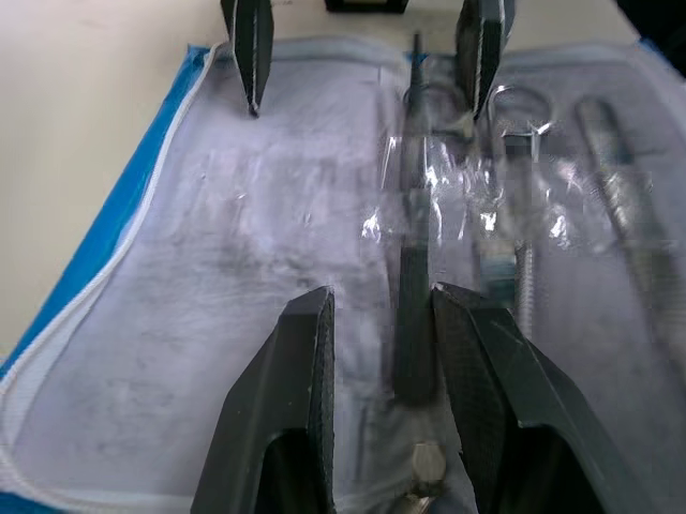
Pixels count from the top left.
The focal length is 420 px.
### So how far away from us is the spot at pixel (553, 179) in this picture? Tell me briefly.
In this image, the depth of the spot at pixel (553, 179) is roughly 12.1 cm.

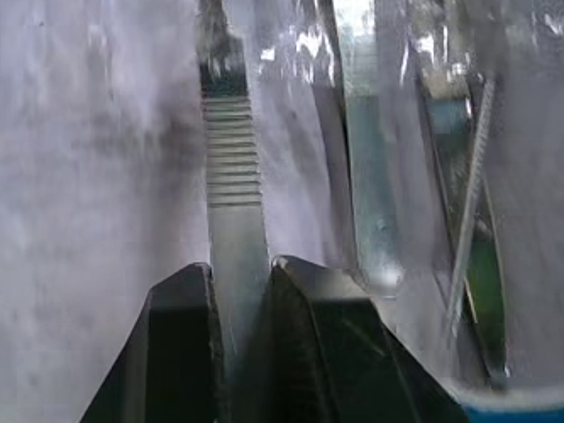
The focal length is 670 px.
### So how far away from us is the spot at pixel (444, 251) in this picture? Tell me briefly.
In this image, the depth of the spot at pixel (444, 251) is roughly 13.4 cm.

